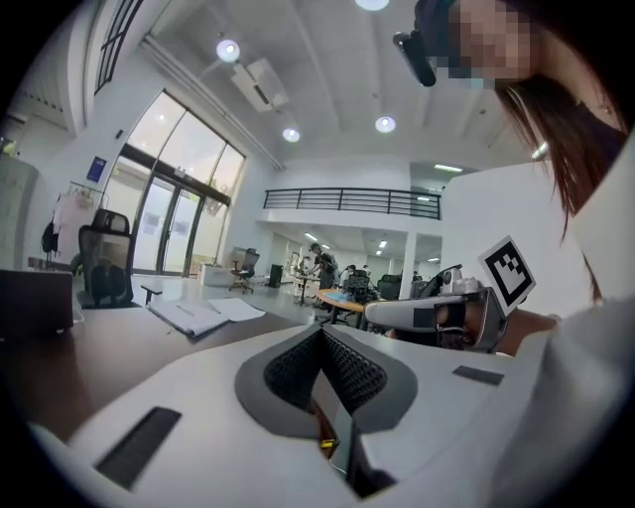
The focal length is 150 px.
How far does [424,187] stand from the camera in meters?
4.632

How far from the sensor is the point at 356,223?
4.021 m

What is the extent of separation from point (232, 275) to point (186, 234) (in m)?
1.671

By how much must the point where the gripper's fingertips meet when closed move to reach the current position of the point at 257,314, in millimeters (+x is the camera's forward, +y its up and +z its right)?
(588, -259, -322)

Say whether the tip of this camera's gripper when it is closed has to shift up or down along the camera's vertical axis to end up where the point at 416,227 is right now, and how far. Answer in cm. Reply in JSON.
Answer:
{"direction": "up", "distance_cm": 70.0}

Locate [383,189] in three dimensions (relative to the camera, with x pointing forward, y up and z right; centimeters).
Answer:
(396.9, 185.2, 185.8)

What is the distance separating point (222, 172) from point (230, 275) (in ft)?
10.170

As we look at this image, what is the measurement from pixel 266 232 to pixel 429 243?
18.870ft

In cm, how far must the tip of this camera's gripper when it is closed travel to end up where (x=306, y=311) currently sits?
326.2

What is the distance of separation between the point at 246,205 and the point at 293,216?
1.616 meters

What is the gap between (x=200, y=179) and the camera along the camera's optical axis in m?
3.133

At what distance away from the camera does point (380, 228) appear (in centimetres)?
378.4

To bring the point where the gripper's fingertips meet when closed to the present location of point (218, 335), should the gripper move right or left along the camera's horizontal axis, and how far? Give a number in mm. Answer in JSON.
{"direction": "left", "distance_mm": 351}

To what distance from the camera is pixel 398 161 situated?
3.962 metres

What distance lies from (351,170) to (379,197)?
1319 millimetres

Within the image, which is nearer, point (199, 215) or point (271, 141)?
point (199, 215)

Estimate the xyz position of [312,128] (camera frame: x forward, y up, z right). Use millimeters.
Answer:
(4334, 4325, -256)

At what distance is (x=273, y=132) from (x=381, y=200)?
4471mm

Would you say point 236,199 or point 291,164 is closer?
point 236,199

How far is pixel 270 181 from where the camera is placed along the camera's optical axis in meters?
5.370

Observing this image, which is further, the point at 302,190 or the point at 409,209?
the point at 302,190

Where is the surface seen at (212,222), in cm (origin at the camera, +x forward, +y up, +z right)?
(380.1, 87.5, -310.9)

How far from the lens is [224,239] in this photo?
4027 mm

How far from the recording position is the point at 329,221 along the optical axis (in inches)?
168.71

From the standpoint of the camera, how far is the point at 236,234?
14.351 feet
